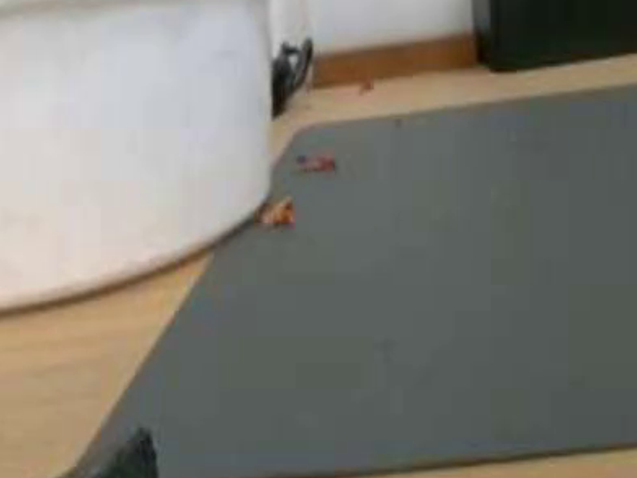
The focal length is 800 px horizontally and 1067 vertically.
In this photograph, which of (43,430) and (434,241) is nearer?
(43,430)

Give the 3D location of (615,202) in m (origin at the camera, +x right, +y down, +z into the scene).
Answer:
(0.128, -0.012, 0.330)

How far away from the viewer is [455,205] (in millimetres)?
363

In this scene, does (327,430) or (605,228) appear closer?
(327,430)

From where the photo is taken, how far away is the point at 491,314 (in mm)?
255

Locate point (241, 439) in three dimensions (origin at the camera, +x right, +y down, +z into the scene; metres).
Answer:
(-0.021, 0.042, 0.218)

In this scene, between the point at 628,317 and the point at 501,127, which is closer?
the point at 628,317

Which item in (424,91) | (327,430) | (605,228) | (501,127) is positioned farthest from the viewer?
(424,91)

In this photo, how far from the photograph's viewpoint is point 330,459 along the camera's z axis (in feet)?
0.656

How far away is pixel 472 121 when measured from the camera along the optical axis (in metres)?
0.517

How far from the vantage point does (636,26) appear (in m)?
0.661

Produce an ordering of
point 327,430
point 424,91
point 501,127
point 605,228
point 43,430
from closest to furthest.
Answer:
point 327,430, point 43,430, point 605,228, point 501,127, point 424,91

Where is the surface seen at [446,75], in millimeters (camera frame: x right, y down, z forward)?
(115, -108, 707)

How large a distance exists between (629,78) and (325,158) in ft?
0.827

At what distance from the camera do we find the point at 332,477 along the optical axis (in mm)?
195

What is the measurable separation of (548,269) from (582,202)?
0.218 feet

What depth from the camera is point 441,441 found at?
19.7 cm

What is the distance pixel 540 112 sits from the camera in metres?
0.503

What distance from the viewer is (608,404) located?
196 millimetres

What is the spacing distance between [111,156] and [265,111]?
93 mm

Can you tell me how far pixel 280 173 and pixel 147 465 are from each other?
0.365m

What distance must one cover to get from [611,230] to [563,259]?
1.27 inches

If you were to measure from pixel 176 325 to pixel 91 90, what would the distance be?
0.250 ft
